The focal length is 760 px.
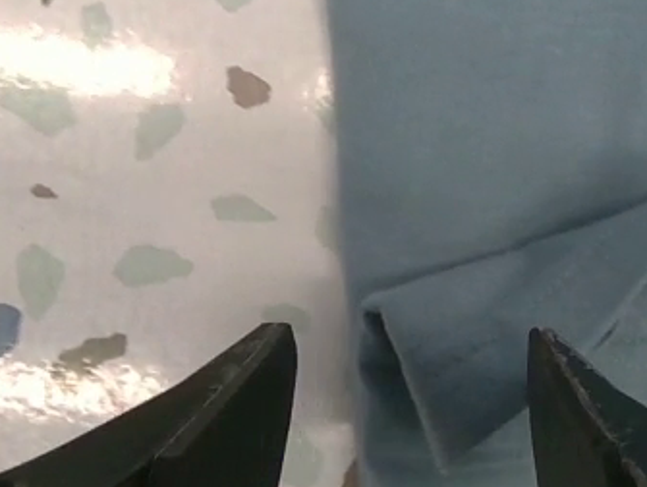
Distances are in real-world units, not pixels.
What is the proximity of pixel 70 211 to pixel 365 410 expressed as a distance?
0.273ft

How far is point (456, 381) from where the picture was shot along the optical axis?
0.158 m

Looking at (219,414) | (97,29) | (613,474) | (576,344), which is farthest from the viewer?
(97,29)

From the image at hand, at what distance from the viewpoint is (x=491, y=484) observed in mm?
196

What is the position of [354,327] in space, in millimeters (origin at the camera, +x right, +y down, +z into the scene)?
(8, 21, 188)

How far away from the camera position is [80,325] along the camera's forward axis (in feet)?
0.616

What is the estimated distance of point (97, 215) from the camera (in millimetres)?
185

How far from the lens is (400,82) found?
183mm

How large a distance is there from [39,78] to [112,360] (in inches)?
2.63

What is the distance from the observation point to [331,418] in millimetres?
192

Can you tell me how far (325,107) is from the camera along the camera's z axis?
18.3cm

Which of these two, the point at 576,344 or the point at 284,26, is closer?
the point at 576,344

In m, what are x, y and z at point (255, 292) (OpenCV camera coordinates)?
(-0.016, 0.012, 0.188)

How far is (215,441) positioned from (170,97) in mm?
102

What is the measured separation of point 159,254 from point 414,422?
73 millimetres

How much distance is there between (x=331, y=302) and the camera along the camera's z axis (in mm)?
189

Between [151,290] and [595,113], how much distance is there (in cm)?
11.8

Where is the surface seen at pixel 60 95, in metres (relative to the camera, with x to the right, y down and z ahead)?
(-0.059, -0.034, 0.181)

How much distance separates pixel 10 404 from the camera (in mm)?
189

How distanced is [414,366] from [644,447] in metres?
0.079

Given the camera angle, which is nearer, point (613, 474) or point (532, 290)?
point (613, 474)

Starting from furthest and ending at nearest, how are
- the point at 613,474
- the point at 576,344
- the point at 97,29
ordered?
the point at 97,29, the point at 576,344, the point at 613,474
